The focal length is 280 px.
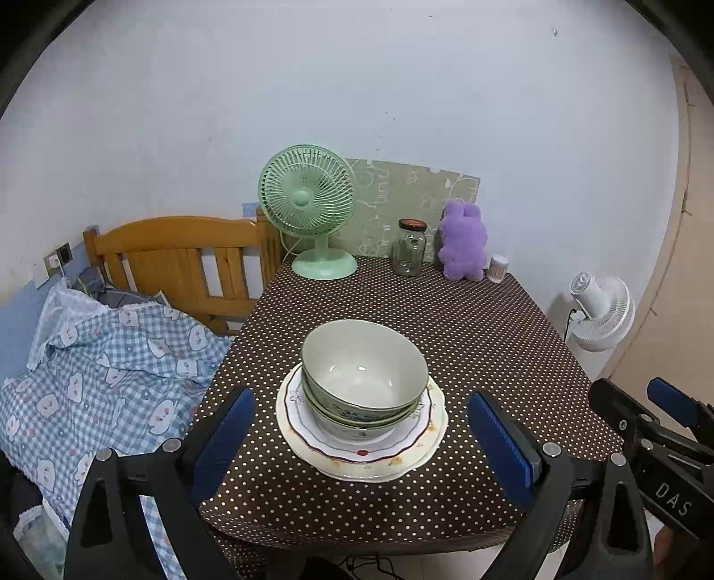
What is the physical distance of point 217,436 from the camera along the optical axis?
0.245 feet

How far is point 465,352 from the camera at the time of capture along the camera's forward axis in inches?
18.37

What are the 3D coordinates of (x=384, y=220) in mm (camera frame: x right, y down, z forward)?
(69, -253, 741)

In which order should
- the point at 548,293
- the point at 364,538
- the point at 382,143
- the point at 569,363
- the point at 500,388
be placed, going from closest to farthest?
the point at 364,538 → the point at 500,388 → the point at 569,363 → the point at 382,143 → the point at 548,293

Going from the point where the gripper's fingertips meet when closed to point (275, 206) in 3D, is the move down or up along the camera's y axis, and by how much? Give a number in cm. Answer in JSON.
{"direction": "up", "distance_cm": 25.3}

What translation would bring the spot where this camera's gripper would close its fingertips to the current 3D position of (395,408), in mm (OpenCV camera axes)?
(30, 48, 89)

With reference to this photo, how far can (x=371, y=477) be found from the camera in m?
0.239

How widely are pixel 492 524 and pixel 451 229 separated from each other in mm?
654

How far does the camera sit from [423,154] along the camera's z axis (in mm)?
630

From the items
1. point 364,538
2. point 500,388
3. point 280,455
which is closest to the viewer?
point 364,538

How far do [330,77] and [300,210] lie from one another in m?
0.395

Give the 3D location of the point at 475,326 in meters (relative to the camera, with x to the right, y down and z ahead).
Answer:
(0.241, 0.034, 0.537)

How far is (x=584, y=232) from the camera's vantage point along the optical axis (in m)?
0.701

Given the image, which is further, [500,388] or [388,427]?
[500,388]

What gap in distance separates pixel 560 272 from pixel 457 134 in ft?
1.997

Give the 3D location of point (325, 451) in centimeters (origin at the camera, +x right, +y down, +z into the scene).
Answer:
(-3.5, 14.3, 25.1)

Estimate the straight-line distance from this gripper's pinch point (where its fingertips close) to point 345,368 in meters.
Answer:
0.168

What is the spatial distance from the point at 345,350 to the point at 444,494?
0.682 feet

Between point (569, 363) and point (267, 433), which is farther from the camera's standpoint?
point (569, 363)

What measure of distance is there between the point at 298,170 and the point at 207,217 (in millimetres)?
411

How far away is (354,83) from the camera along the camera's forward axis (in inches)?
20.47

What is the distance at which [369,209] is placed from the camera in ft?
2.373

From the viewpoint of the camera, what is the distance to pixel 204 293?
851 millimetres

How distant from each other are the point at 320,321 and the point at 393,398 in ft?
0.907

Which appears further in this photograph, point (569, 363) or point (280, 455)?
point (569, 363)

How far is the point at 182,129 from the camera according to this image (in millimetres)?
555

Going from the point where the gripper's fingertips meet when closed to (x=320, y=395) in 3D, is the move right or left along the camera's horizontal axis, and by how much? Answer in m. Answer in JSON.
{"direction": "left", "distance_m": 0.034}
